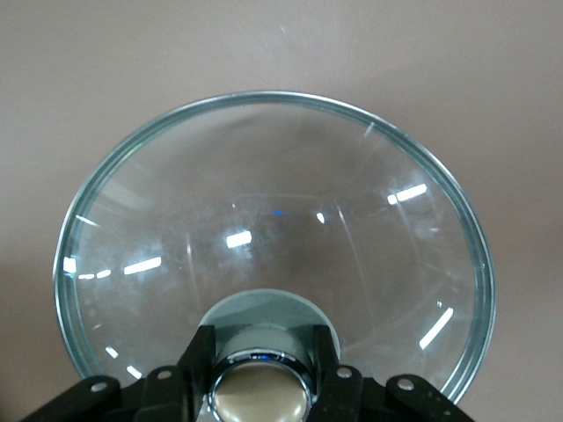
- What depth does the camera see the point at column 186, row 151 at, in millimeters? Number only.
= 246
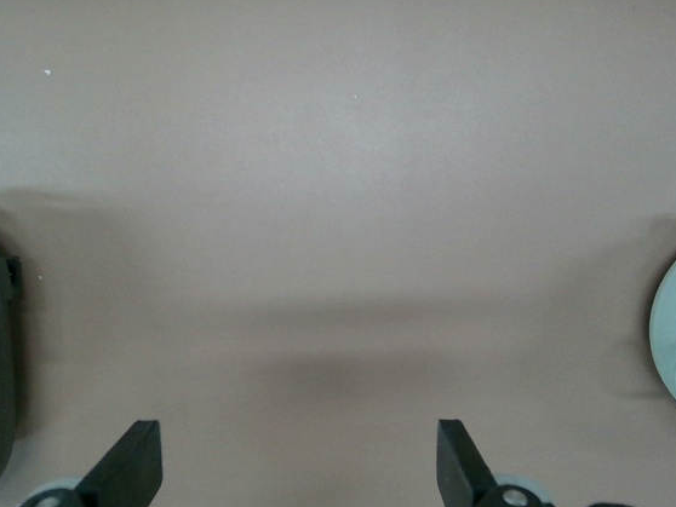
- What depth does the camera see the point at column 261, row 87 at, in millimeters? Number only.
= 530
